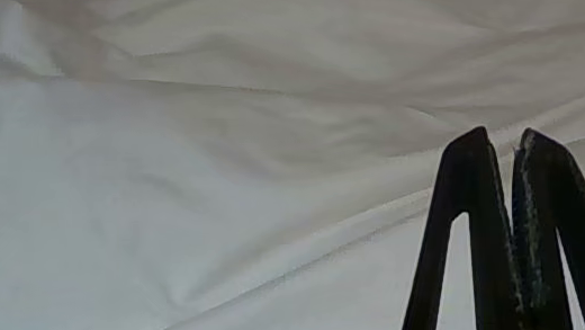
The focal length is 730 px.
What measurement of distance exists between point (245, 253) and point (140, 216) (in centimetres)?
5.6

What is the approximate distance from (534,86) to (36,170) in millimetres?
288

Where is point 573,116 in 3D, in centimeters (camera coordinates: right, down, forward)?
(16.5, -3.0, 40.8)

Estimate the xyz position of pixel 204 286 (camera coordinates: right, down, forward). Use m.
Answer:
(-0.040, 0.057, 0.359)

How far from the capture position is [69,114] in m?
0.411

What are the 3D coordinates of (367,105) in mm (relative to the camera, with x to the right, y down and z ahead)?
(45, -36, 433)

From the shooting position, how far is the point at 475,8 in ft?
1.728

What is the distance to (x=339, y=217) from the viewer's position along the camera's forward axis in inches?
14.40

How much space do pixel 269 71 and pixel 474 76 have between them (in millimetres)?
138

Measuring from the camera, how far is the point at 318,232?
36.2 cm

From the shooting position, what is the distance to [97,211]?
1.256ft

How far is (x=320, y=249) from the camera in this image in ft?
1.172

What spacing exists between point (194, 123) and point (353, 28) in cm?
16.7

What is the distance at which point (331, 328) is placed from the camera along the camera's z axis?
33.5 centimetres

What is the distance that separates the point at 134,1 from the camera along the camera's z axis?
23.53 inches

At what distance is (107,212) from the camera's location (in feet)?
1.254

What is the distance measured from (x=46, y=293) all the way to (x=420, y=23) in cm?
30.2
